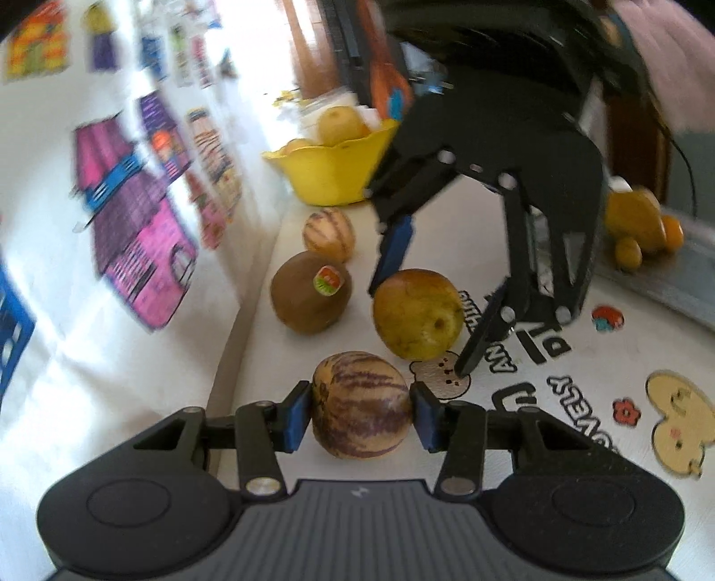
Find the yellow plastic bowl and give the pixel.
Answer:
(333, 172)

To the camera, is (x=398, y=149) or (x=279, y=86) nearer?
(x=398, y=149)

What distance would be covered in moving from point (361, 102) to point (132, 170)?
0.758 meters

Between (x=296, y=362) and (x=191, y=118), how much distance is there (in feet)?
0.689

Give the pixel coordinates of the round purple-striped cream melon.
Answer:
[359, 404]

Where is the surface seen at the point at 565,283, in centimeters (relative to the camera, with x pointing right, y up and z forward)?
(8.5, 1.1, 11.9)

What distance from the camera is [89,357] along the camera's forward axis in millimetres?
93

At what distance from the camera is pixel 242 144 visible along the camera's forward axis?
1.159 ft

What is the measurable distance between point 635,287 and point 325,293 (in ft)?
0.758

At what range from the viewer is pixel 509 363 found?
177 millimetres

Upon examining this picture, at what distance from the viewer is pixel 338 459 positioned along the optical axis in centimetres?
15.3

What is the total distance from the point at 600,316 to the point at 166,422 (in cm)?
24.6

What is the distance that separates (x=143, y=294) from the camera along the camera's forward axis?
13.3 cm

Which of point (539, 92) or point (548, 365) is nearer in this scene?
point (539, 92)

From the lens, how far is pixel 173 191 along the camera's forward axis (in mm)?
168

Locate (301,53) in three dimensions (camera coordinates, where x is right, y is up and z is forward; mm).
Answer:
(-99, 426, 424)

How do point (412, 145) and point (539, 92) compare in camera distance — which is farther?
point (412, 145)

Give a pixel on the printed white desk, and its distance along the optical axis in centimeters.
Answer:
(544, 391), 15.5 centimeters

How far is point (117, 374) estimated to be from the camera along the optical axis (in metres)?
0.104

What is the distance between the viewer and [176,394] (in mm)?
131
